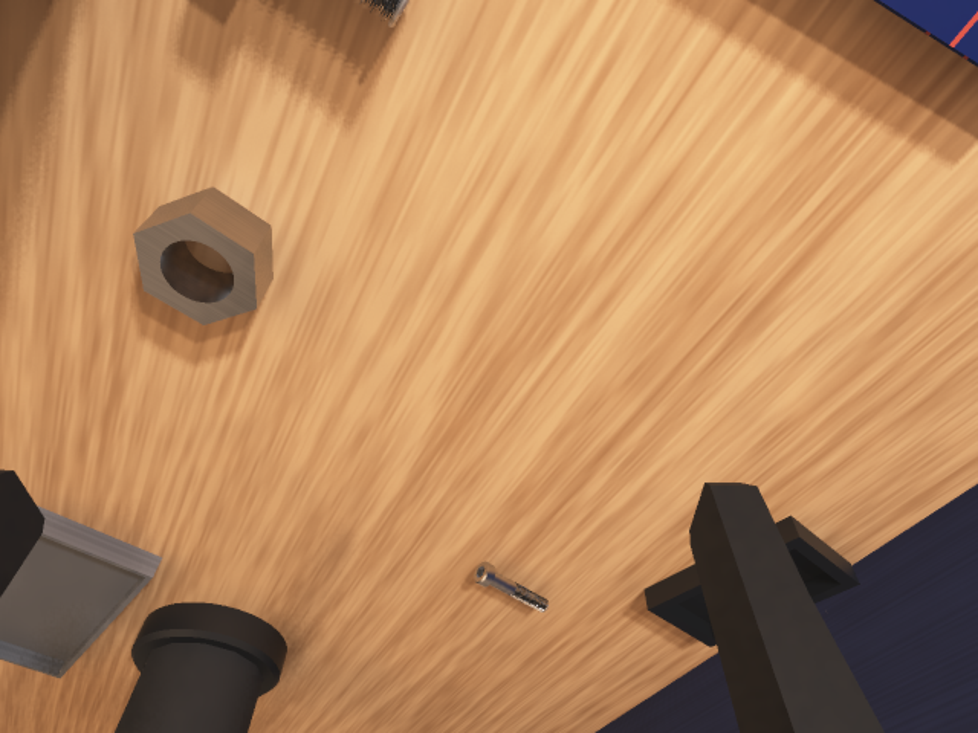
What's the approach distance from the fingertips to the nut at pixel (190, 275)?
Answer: Approximately 13.9cm.
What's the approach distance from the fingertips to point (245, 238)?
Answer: Approximately 13.2cm.
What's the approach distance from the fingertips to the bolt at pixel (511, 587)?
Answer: Approximately 14.1cm.
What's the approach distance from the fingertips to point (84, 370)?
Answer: Approximately 15.1cm.
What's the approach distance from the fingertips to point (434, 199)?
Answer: Approximately 14.7cm.
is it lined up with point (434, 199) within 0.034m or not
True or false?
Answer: True.
